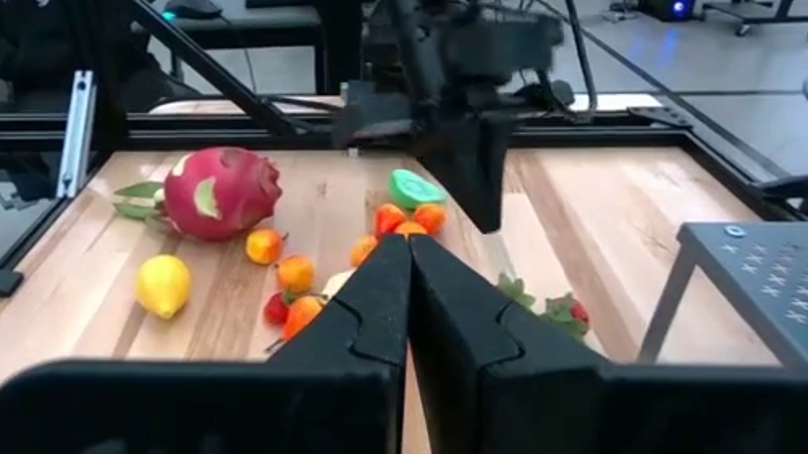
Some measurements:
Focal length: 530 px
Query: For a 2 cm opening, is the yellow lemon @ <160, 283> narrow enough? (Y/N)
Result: N.
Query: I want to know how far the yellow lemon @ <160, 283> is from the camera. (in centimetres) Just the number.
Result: 40.7
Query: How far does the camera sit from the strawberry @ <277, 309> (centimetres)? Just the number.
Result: 41.0
